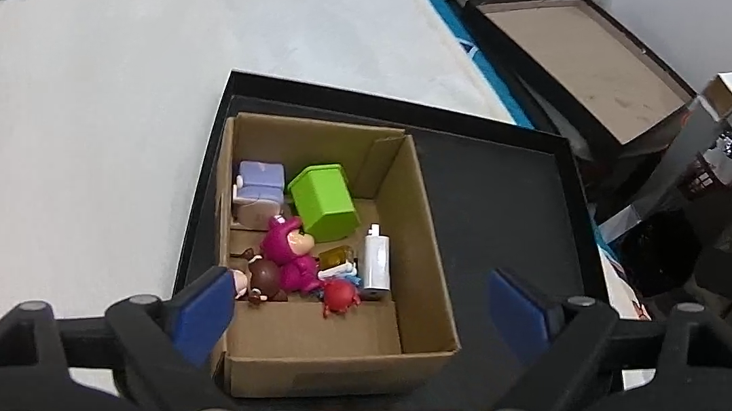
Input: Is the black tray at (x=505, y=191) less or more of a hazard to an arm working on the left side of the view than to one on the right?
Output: less
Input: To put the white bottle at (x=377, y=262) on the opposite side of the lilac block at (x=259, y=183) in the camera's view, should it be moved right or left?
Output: left
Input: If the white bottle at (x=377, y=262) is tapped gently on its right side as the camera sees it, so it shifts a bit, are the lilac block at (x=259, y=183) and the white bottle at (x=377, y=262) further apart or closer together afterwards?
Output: closer together
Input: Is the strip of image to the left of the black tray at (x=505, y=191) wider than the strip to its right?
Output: yes
